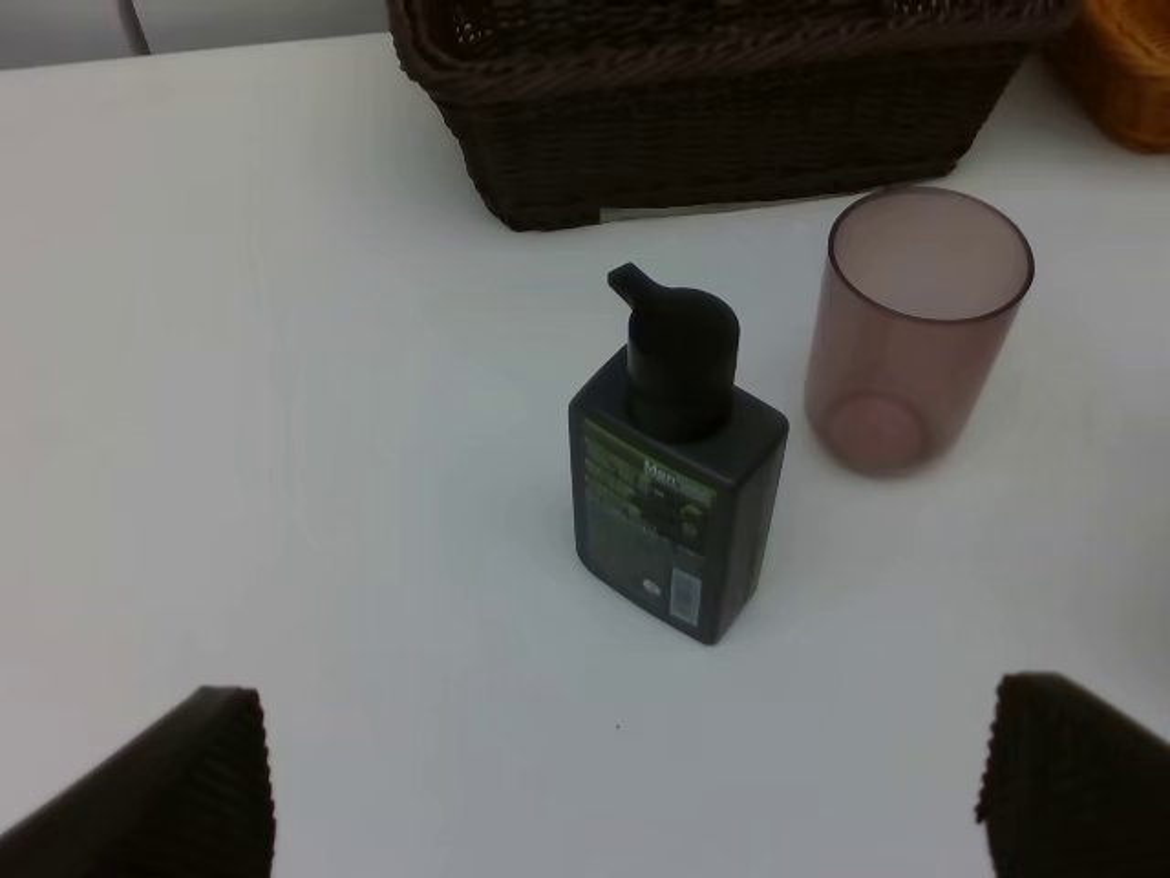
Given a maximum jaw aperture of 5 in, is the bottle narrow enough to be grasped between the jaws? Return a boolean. True
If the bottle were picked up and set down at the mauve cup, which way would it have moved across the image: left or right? Right.
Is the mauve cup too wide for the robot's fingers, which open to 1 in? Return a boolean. True
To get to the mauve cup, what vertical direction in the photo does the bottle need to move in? Up.
